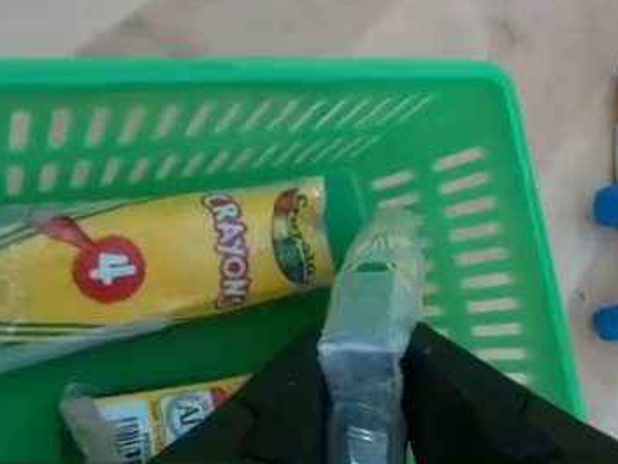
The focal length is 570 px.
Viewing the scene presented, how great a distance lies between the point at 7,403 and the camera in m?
0.127

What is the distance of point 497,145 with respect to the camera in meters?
0.152

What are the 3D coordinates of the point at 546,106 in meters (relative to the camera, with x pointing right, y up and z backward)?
(0.105, 0.056, -0.252)

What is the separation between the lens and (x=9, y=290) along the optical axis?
118mm

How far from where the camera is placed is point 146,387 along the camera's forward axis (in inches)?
5.63

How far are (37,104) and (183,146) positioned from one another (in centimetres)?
3.7

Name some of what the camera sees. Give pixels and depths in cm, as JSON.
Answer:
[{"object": "yellow crayon pack", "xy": [367, 299], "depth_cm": 9.3}]

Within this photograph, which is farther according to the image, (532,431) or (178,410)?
(178,410)

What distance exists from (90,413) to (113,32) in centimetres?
10.3

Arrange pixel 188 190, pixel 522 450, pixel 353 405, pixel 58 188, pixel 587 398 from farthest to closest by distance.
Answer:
pixel 587 398, pixel 188 190, pixel 58 188, pixel 353 405, pixel 522 450

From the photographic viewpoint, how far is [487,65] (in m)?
0.145

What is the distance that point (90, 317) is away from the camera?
12.5 cm

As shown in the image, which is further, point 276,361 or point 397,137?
point 397,137

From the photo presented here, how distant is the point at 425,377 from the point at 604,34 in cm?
26.6

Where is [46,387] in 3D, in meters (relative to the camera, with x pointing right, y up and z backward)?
(-0.061, -0.036, -0.131)

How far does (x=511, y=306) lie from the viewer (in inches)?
6.20

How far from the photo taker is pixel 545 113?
251 millimetres

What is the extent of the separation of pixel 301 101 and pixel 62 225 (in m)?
0.060
